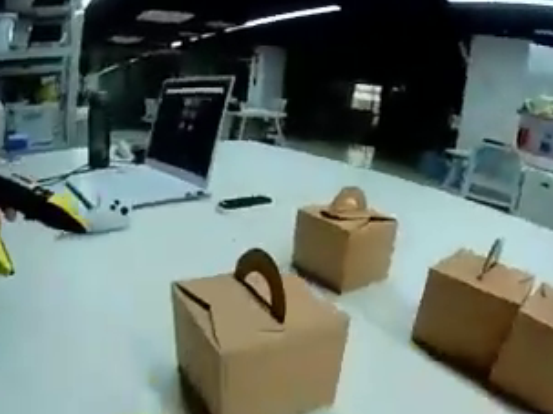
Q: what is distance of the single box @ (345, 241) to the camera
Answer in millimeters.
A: 433
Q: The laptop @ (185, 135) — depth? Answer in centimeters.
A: 90
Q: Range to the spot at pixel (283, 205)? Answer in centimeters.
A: 81
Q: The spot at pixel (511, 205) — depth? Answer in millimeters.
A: 2783
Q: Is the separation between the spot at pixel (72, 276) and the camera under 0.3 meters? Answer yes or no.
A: no
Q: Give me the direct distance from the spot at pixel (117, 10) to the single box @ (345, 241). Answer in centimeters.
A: 613
